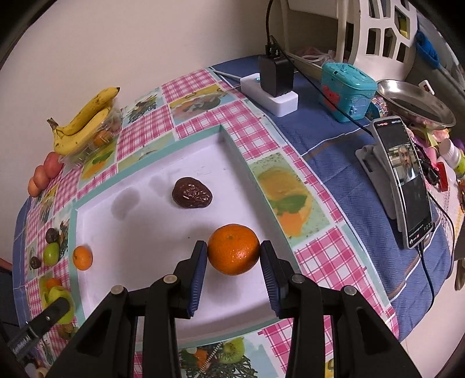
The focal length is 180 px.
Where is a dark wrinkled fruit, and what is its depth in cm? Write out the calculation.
Location: (192, 192)
Edge pixels: (173, 187), (211, 201)
Span in pixels = sqrt((211 - 173)**2 + (201 - 187)**2) = 40 px
Real span ~ 4.5 cm
Distance = focal length * real span / span in pixels = 180 * 4.5 / 40 = 20.2 cm
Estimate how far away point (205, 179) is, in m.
0.221
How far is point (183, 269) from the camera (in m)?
0.083
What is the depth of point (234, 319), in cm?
14.6
